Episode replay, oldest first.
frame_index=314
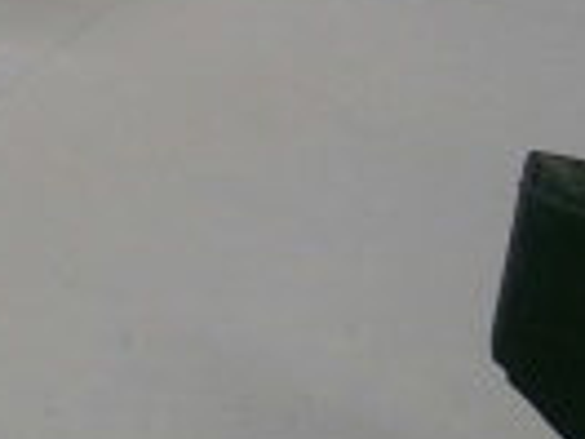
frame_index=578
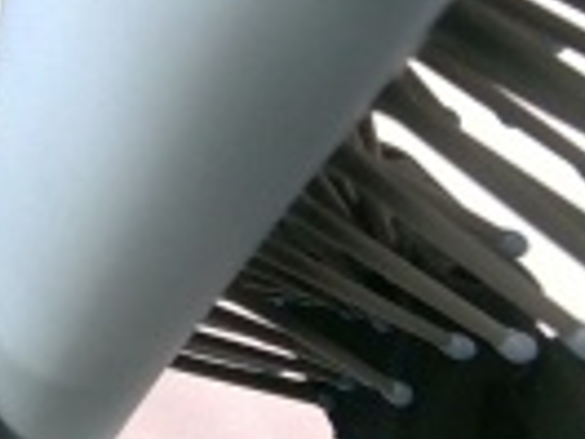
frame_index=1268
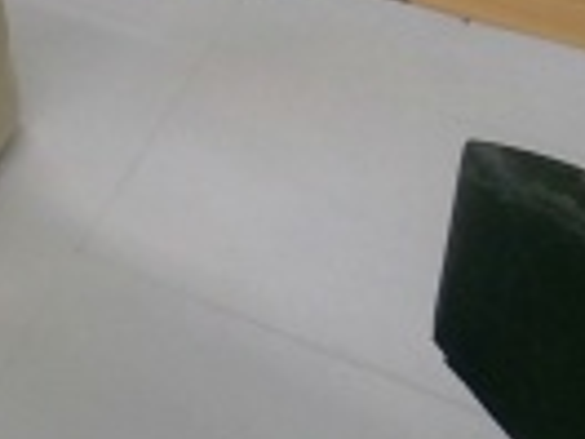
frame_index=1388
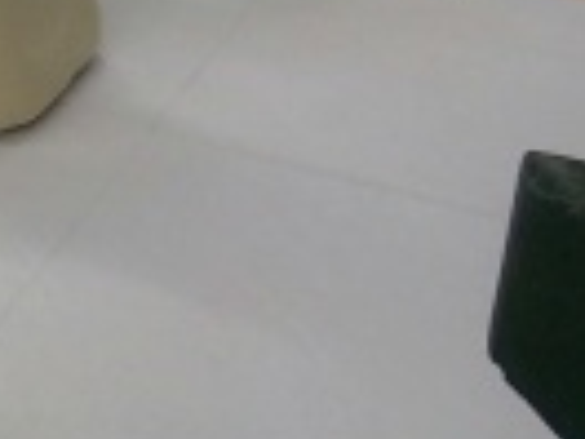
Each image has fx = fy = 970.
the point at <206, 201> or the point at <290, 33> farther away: the point at <290, 33>
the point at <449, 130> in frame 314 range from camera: 26 centimeters
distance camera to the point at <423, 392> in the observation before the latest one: 28 centimeters
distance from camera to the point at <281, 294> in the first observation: 21 centimeters
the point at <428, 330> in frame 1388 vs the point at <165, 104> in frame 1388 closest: the point at <428, 330> in frame 1388
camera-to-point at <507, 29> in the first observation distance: 30 centimeters
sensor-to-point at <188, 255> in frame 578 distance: 6 centimeters
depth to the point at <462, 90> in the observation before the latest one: 35 centimeters
